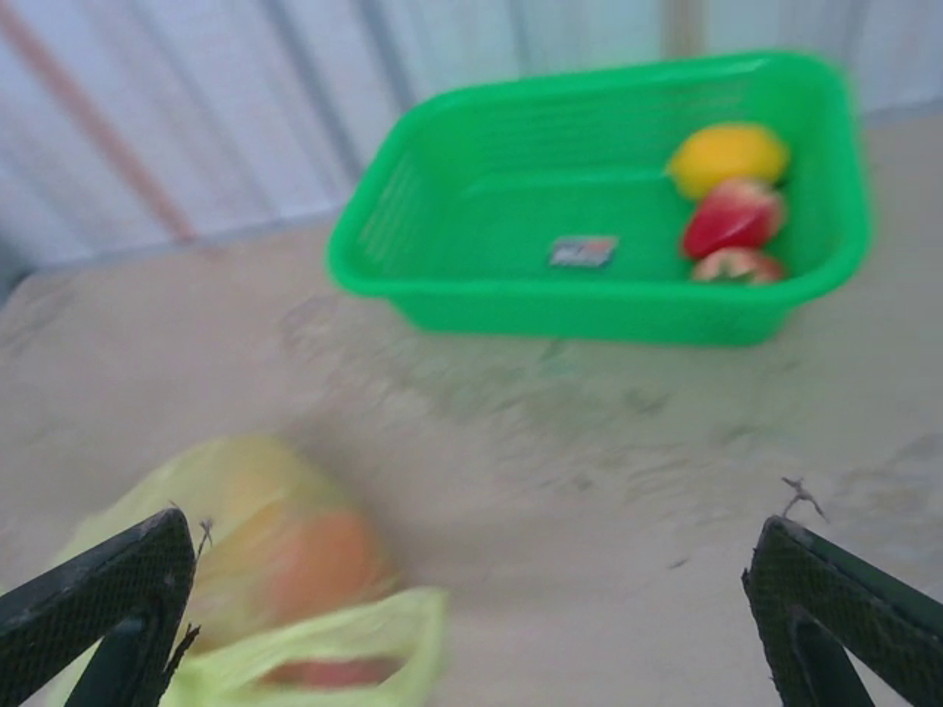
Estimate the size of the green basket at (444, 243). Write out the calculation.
True size ≈ 37.4 cm
Edges: (330, 240), (865, 187)
Apparent size = √((865 − 330)² + (240 − 187)²) = 538 px
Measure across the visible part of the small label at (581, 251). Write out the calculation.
True size ≈ 5.2 cm
Edges: (553, 251), (612, 251)
Apparent size = 612 − 553 = 59 px
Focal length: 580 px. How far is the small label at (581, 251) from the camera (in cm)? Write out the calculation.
Depth = focal length × true size / apparent size = 580 × 5.2 / 59 = 51.1 cm
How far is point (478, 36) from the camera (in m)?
0.529
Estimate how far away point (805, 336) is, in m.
0.408
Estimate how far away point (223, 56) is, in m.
0.563
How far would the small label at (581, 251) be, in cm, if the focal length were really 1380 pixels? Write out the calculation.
Depth = focal length × true size / apparent size = 1380 × 5.2 / 59 = 121.6 cm
